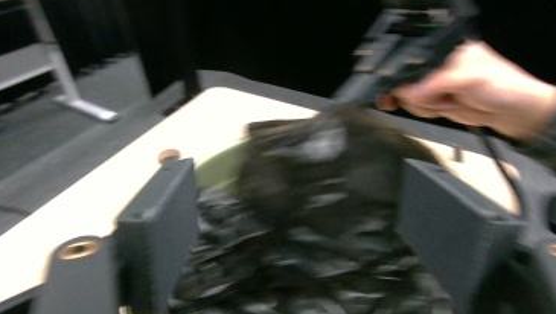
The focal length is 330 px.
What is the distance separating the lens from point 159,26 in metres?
1.461

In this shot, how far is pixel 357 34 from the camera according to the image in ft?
3.873

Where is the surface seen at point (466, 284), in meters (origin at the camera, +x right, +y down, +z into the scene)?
(0.042, 0.028, 0.074)

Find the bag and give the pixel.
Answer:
(313,227)

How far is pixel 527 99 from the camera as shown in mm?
289

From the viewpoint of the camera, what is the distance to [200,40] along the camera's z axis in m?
1.635

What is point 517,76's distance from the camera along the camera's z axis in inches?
11.18

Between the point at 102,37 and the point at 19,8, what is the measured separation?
22.52 inches

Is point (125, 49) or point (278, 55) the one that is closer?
point (278, 55)

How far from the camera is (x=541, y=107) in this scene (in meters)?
0.293

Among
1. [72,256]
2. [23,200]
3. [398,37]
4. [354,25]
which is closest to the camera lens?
[72,256]

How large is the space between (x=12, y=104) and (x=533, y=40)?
2.523 m

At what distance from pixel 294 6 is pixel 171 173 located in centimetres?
131.4

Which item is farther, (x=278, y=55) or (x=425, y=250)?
(x=278, y=55)

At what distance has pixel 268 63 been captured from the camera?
4.898ft

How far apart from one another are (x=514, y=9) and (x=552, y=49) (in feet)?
0.456

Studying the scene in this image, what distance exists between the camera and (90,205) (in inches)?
18.55

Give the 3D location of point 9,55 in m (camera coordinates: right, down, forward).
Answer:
(-1.406, -0.532, 1.674)
